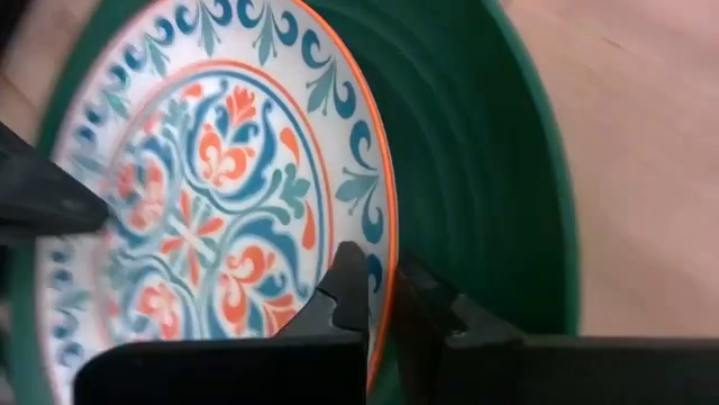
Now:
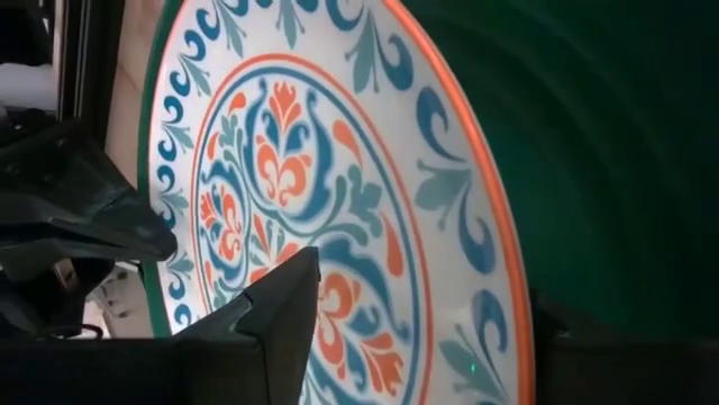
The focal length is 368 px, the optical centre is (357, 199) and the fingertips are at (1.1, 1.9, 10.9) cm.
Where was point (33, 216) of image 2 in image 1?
out of view
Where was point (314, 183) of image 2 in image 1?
[252, 172]
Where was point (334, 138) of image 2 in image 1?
[279, 140]
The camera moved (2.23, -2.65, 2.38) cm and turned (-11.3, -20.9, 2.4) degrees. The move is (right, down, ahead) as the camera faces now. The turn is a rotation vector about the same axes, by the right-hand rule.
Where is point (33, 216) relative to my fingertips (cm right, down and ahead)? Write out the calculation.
Match in image 1: out of view, so can't triangulate
Estimated depth ≈ 16.6 cm
Right of the camera ≈ -14.9 cm
Down from the camera ≈ 0.8 cm
From the fingertips = (right, down, depth) - fingertips = (-14.9, 0.8, 16.6) - (1.1, 1.9, 10.9) = (-16.0, -1.1, 5.7) cm
Would closing now pinch that exact spot? no
